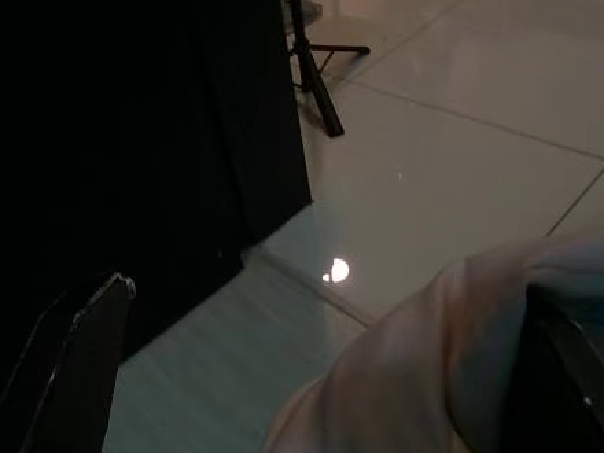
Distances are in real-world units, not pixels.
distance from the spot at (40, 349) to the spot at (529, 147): 1214 mm.
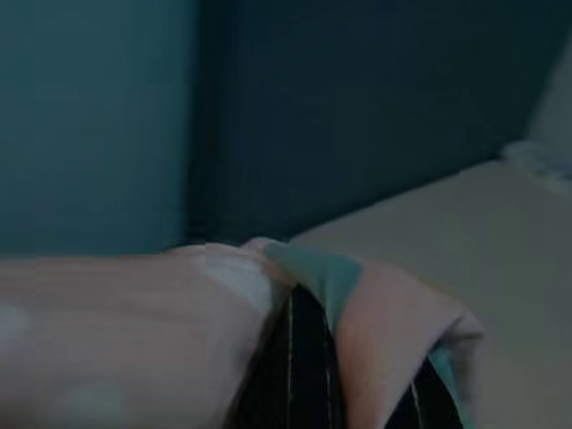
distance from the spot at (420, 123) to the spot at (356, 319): 870 mm.
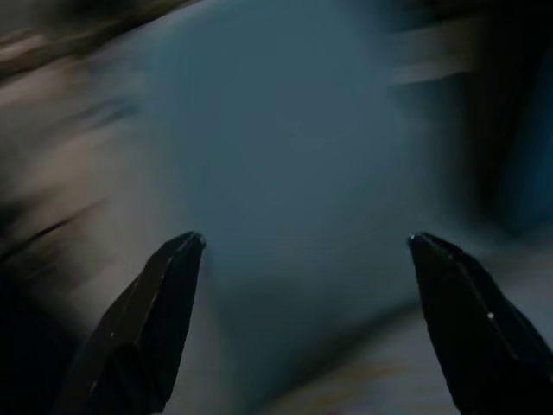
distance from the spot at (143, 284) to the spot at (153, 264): 7 mm.
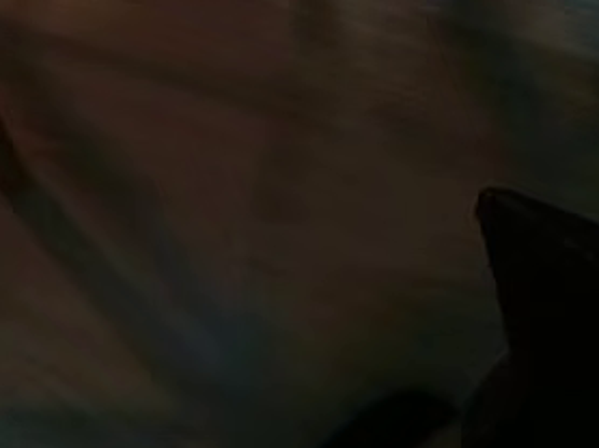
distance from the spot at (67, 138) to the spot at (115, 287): 96 mm.
